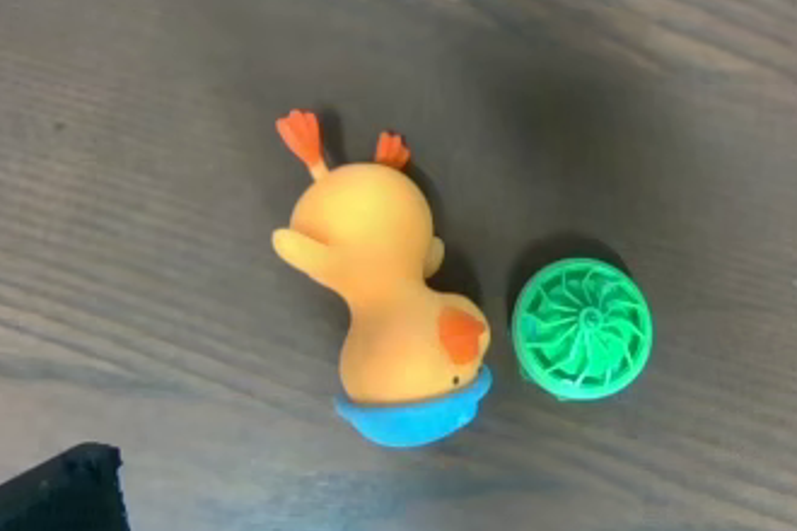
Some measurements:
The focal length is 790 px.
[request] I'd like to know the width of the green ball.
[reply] 51 millimetres
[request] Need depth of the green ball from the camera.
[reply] 282 millimetres
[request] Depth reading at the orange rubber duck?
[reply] 268 millimetres
